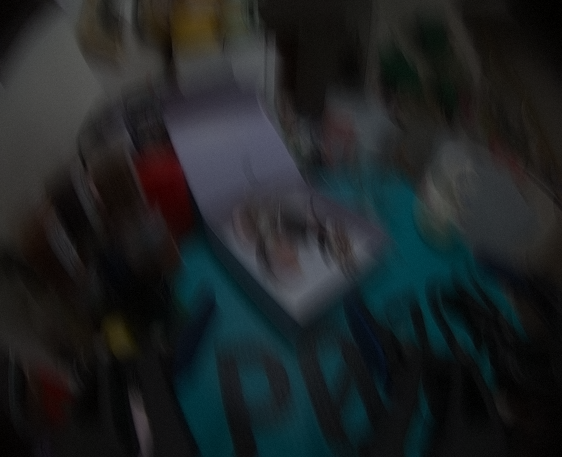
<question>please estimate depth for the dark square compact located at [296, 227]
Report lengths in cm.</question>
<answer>37cm</answer>
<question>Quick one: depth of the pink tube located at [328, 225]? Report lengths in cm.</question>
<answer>35cm</answer>
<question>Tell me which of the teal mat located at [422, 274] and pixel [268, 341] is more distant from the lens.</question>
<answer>the teal mat located at [422, 274]</answer>
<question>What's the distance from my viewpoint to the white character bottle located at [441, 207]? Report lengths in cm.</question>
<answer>33cm</answer>
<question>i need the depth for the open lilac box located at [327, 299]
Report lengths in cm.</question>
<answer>25cm</answer>
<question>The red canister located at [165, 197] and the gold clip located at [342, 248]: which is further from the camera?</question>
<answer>the gold clip</answer>
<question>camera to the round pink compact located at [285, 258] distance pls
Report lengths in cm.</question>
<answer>31cm</answer>
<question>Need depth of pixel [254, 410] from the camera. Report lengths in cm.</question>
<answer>18cm</answer>
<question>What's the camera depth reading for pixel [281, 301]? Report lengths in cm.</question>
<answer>23cm</answer>
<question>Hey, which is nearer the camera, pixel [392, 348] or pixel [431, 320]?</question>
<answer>pixel [392, 348]</answer>
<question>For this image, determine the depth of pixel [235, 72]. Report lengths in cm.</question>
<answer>80cm</answer>
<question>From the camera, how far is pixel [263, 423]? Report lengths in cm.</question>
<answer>17cm</answer>
